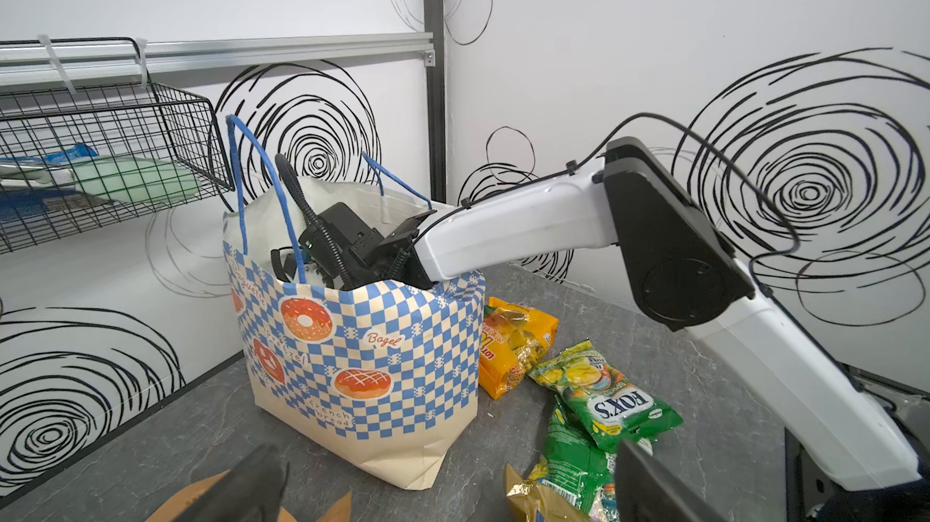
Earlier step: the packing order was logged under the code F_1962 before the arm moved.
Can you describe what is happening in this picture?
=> A white and black robot arm reaches into a patterned carrier bag on a grey surface, with several colourful packets lying nearby.
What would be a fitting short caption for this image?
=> Robot arm reaching into a shopping bag
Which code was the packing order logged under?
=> The packing order was logged under the code F_1962.
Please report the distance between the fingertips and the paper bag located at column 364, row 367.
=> 23.6 cm
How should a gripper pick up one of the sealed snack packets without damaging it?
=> Gently, without crushing it
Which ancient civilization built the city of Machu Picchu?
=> Machu Picchu was built by the Inca civilization.
